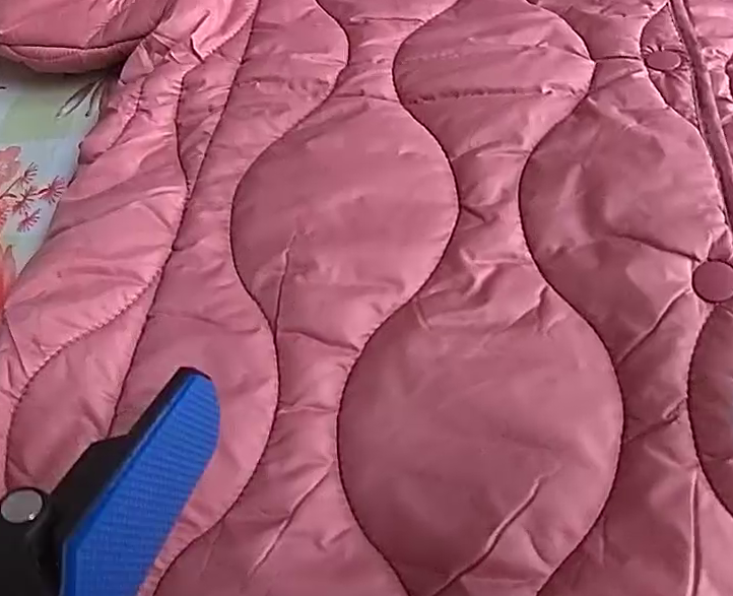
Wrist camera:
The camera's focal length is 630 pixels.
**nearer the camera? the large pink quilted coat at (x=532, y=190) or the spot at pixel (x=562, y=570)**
the spot at pixel (x=562, y=570)

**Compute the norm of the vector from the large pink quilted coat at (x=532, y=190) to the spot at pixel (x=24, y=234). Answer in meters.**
0.232 meters

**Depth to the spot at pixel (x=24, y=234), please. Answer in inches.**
10.7 inches

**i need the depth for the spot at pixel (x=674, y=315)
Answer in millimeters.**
173 millimeters

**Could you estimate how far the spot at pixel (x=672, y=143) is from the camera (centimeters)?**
20.0 centimeters

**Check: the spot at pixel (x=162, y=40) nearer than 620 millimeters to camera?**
yep

